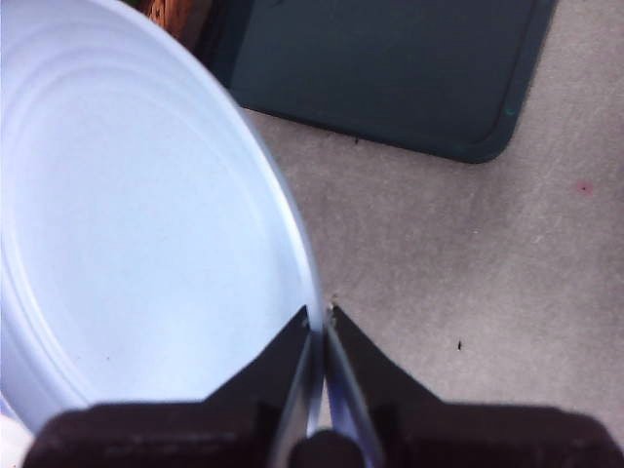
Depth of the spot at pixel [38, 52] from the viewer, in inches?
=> I'd say 6.1 inches.
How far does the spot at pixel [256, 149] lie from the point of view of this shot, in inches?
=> I'd estimate 4.2 inches.
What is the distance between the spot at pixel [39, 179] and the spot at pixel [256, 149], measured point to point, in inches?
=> I get 4.8 inches.
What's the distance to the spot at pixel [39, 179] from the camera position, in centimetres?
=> Close to 18.0 centimetres.
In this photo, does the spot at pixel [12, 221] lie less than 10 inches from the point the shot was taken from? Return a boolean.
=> True
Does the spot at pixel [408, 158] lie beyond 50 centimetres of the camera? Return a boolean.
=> False
